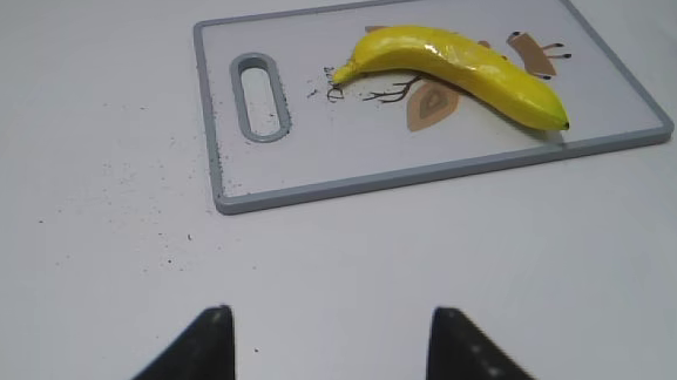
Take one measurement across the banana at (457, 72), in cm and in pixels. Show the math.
Physical size ≈ 16.5 cm
Edges: (355, 49), (556, 95)
Apparent size = √((556 − 355)² + (95 − 49)²) = 206 px
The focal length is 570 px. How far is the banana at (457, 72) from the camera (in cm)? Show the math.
Depth = focal length × physical size ÷ apparent size = 570 × 16.5 ÷ 206 = 45.7 cm
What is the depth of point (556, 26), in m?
0.545
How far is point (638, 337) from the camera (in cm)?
35.2
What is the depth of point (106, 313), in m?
0.376
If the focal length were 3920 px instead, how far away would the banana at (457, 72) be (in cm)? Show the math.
Depth = focal length × physical size ÷ apparent size = 3920 × 16.5 ÷ 206 = 314.0 cm
